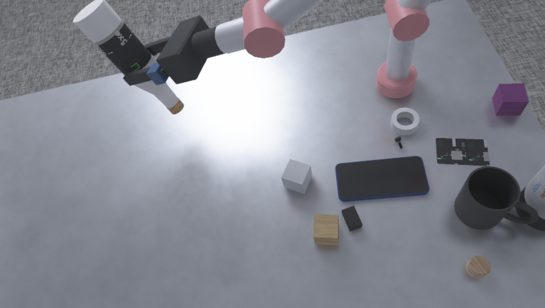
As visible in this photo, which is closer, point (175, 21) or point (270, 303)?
point (270, 303)

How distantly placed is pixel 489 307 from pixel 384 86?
418 mm

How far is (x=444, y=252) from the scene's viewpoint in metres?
0.636

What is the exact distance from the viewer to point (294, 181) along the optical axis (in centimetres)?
69.7

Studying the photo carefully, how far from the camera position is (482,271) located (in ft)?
1.934

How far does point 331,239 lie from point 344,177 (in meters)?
0.127

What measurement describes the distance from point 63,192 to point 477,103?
32.84 inches

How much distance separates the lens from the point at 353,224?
0.665 metres

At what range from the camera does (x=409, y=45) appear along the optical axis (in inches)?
27.28

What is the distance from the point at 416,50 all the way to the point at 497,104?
20.2 centimetres

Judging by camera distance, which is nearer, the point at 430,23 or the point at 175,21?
the point at 430,23

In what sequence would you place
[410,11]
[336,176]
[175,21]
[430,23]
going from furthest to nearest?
1. [175,21]
2. [430,23]
3. [336,176]
4. [410,11]

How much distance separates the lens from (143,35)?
7.848ft

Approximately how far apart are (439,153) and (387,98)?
152 millimetres

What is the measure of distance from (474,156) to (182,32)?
541 mm

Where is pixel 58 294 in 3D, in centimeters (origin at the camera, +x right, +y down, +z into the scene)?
(-37.7, 24.9, 70.7)

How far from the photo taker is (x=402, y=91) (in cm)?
77.3

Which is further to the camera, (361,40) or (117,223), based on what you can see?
(361,40)

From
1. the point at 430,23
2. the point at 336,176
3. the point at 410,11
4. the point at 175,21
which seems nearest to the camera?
the point at 410,11

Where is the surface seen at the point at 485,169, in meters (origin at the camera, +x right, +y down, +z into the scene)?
(0.326, 0.024, 0.613)

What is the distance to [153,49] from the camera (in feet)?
2.339

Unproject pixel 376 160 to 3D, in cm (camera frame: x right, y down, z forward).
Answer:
(18.8, 1.2, 72.6)

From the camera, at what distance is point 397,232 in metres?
0.663
